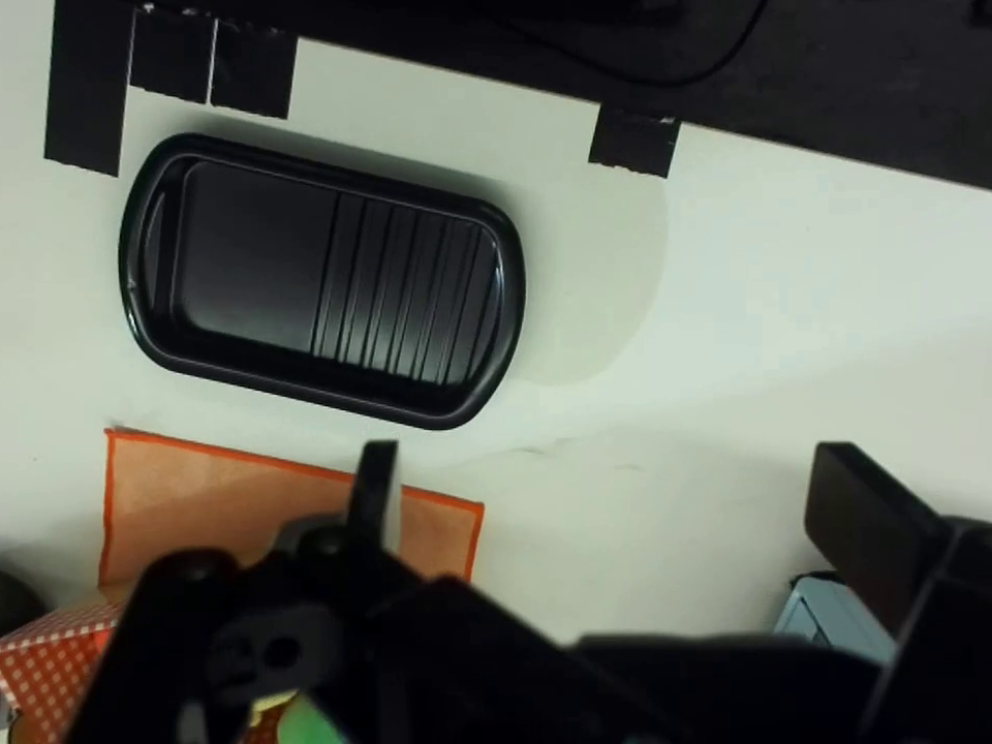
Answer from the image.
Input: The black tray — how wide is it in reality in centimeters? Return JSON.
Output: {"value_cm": 15.1}
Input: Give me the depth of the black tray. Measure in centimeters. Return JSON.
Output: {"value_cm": 49.9}
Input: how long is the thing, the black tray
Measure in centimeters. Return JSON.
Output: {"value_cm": 25.5}
